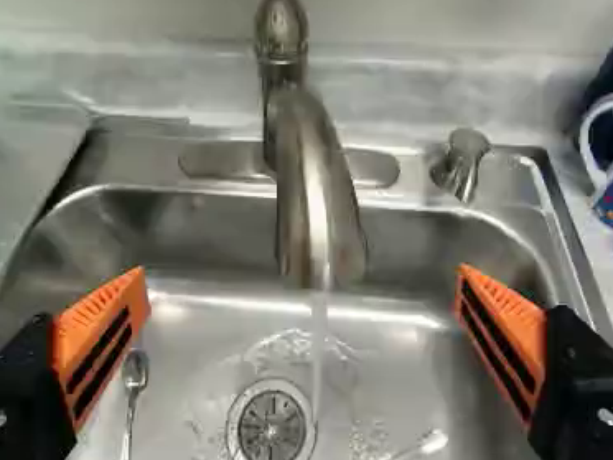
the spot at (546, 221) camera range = 42 cm
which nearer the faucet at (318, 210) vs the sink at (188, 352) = the faucet
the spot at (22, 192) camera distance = 44 cm
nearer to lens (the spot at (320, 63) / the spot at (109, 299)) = the spot at (109, 299)
